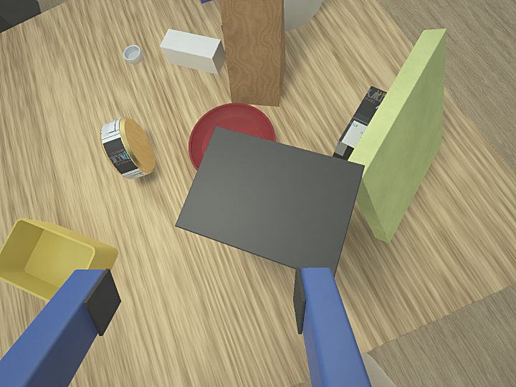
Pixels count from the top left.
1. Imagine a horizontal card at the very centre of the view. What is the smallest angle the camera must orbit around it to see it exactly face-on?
16°.
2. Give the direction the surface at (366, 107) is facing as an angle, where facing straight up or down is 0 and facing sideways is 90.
0°.
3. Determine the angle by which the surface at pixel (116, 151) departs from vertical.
59°.
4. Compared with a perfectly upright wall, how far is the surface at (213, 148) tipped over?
90°.
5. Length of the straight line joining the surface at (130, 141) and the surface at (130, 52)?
23.2 cm.
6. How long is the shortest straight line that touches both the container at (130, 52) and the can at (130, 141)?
14.4 cm.
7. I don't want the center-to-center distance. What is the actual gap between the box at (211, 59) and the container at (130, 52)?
5.2 cm.
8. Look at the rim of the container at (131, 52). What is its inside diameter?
2.7 cm.
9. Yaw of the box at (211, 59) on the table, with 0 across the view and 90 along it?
20°.
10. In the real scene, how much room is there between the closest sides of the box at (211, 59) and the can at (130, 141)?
13.5 cm.
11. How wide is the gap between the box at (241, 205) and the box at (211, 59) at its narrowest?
21.3 cm.
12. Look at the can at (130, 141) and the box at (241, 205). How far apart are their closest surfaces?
14.6 cm.
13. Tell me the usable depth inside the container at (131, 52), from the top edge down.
1.0 cm.
